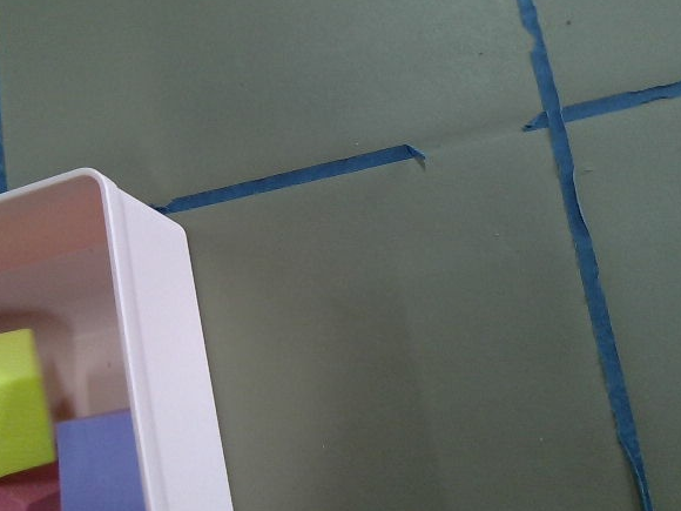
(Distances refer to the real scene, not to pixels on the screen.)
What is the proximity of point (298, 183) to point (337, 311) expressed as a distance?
0.297ft

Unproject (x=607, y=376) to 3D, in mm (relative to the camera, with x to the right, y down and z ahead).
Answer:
(155, 70, 317)

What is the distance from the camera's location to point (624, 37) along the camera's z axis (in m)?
0.337

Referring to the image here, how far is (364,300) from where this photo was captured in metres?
0.349

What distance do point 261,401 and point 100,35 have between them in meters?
0.300

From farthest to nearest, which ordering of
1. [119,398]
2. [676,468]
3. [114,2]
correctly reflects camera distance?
[114,2] → [119,398] → [676,468]

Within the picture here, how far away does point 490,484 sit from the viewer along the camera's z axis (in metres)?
0.322

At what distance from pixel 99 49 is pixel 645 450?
17.98 inches

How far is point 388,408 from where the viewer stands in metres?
0.338

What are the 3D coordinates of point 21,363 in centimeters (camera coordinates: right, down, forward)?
(-19.0, 6.4, 31.9)

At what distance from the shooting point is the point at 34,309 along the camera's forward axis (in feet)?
1.279

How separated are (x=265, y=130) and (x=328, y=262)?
10.3 centimetres

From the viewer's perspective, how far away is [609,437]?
313mm

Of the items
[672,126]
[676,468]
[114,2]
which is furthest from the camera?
[114,2]

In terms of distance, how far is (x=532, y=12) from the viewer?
35.0 cm

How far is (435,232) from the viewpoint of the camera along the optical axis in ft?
1.133

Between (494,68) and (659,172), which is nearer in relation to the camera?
(659,172)

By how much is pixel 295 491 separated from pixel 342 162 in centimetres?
21.5

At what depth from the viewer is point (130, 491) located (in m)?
0.293

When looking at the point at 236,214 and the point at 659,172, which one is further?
the point at 236,214

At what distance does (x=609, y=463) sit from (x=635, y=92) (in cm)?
22.1

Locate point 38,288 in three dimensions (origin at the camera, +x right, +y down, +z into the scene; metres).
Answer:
(-0.221, 0.024, 0.391)

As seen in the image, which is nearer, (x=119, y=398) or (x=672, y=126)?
(x=672, y=126)
